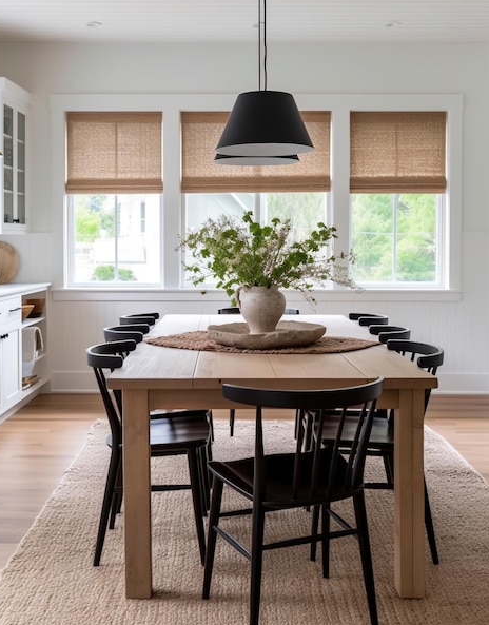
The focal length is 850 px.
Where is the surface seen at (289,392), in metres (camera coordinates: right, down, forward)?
(0.14, 0.25, 2.59)

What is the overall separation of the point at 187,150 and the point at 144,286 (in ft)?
3.94

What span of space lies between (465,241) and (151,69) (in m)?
2.99

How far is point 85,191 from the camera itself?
23.2 ft

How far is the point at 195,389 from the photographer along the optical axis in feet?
9.82

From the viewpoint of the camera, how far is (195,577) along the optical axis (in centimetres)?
321

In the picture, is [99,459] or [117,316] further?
[117,316]

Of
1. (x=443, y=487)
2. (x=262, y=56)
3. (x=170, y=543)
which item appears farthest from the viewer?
(x=262, y=56)

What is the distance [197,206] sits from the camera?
7177 millimetres

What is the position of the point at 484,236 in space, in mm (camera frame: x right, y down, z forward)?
(2011, -636, 7105)

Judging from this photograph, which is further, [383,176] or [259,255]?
[383,176]

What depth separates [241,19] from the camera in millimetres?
6313

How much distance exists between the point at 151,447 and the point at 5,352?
9.58 ft

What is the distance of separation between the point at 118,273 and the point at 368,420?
15.6 ft

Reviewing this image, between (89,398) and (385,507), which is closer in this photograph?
(385,507)

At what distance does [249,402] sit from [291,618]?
0.80 m

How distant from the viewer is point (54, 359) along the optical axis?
23.7 feet

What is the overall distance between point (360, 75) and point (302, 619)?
5.19 metres

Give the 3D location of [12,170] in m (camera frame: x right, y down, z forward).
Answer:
(-1.83, -1.12, 6.69)

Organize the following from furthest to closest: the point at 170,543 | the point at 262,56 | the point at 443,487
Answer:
the point at 262,56 > the point at 443,487 > the point at 170,543

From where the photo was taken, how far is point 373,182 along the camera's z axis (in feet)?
23.2

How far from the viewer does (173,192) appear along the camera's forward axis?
23.2ft

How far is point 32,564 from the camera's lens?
10.9 ft
